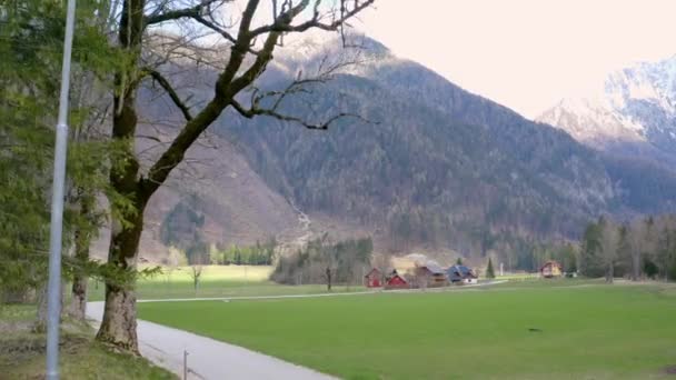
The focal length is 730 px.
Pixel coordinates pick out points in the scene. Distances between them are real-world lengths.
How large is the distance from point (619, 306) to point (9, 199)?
65.0 metres

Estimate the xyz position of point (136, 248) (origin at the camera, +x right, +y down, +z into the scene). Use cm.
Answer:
(-436, 126, 1584)

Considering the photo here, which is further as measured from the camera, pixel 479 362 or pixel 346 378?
pixel 479 362

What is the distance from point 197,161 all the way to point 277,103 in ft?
13.3

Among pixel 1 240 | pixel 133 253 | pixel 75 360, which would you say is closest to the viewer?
pixel 1 240

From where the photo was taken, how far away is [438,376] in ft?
76.4

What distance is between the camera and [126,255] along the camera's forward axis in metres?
15.6

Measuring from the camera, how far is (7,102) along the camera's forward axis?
1088 centimetres

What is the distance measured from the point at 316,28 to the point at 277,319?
141 ft

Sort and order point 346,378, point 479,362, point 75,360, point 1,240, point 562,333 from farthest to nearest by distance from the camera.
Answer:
point 562,333 > point 479,362 > point 346,378 > point 75,360 > point 1,240

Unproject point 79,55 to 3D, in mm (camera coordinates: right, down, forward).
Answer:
(-3659, -1912, 10375)

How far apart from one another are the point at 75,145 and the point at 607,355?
977 inches

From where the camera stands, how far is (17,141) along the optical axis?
35.3 feet

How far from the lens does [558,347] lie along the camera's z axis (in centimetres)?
3347

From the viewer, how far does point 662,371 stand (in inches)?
926

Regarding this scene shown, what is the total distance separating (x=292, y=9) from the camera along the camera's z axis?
14.1m

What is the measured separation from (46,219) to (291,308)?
203ft

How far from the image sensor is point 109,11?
15.0 metres

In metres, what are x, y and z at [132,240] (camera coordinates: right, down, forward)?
(-4.40, 1.08, 15.72)

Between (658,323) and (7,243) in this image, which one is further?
(658,323)

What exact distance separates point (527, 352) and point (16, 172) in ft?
82.6

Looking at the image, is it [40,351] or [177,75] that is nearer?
[40,351]

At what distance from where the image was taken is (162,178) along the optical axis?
15703mm
